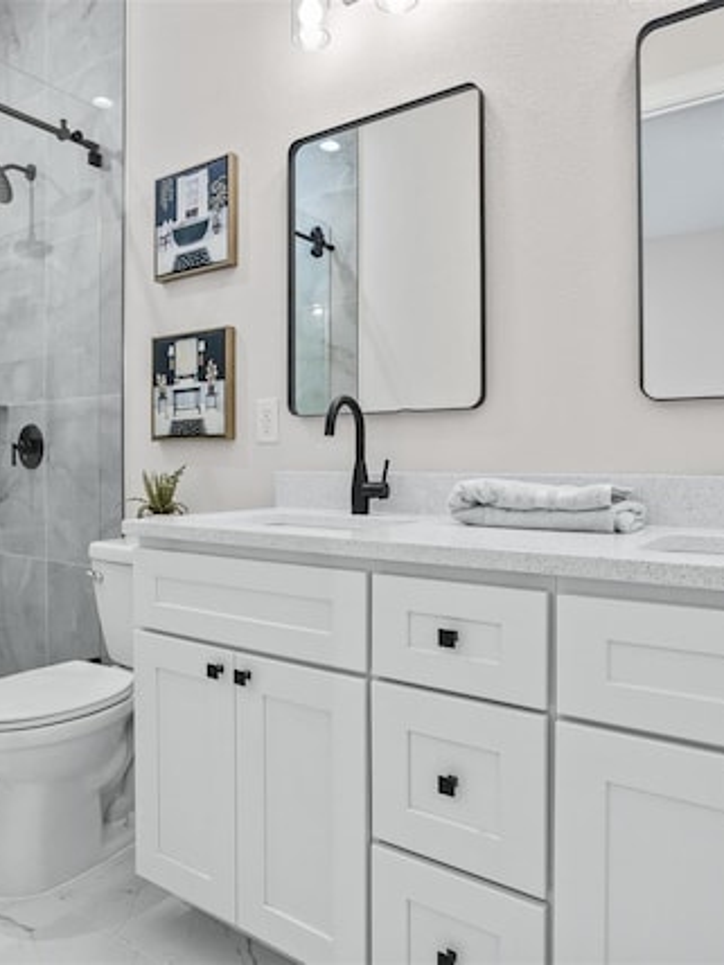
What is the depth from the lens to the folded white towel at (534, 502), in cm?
133.4
